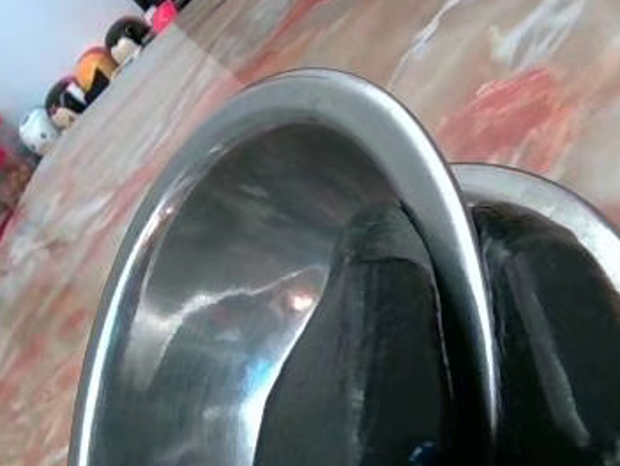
### Guess how far pixel x=491, y=226 is from the lens. In cm, please. Tell me briefly.
In this image, the depth of pixel x=491, y=226 is roughly 8.4 centimeters.

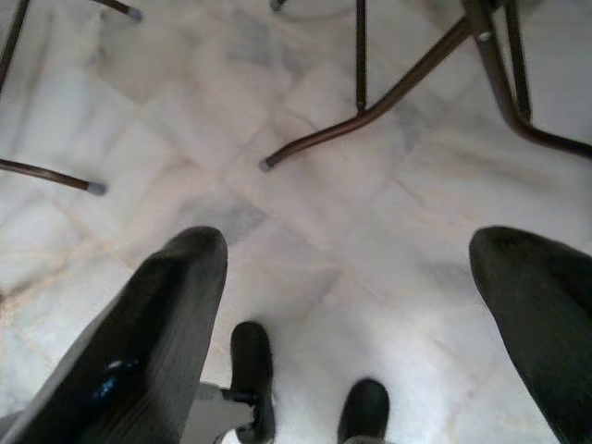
### Guess how far pixel x=577, y=259 is from the lens. In cm, please. Tell me briefly.
In this image, the depth of pixel x=577, y=259 is roughly 7.1 centimeters.

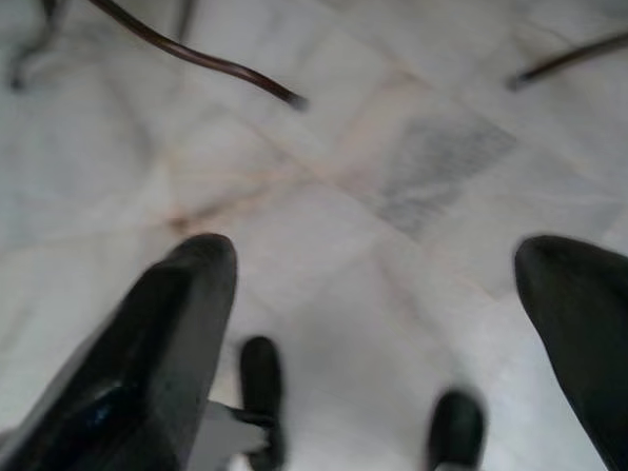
### Guess how far pixel x=407, y=408 is from the lens. In cm, please. Tell me briefly.
In this image, the depth of pixel x=407, y=408 is roughly 62.0 centimeters.

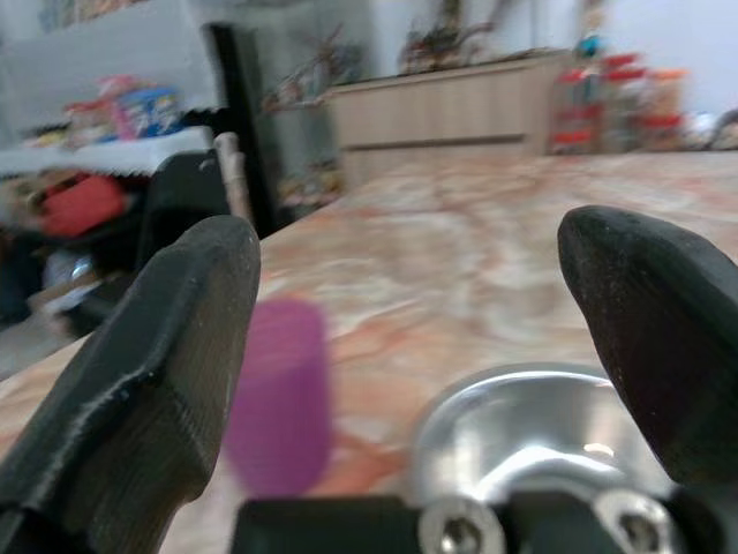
### Guess how far pixel x=670, y=227 is from the lens. In cm, please. Tell me briefly.
In this image, the depth of pixel x=670, y=227 is roughly 7.7 centimeters.

